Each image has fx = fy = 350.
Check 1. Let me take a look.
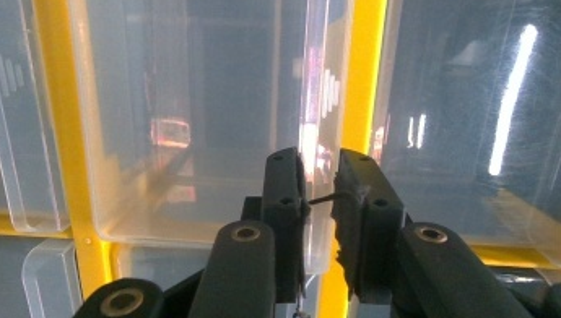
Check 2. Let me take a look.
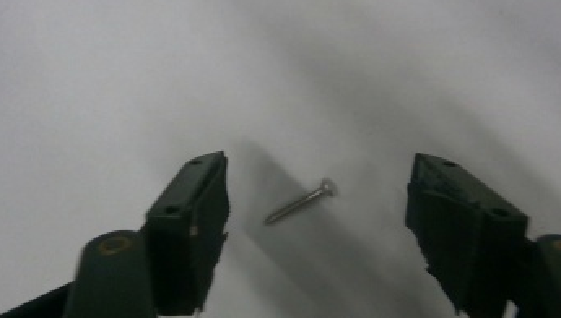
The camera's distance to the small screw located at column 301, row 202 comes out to 12.0 cm.
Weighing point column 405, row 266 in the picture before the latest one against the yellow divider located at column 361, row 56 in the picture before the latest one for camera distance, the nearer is point column 405, row 266 in the picture before the latest one.
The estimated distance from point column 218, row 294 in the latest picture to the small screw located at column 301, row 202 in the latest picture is 4.2 cm.
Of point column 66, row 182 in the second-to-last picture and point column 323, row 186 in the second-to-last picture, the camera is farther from point column 66, row 182 in the second-to-last picture.
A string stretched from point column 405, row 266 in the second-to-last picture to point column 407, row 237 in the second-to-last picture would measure 0.6 cm.
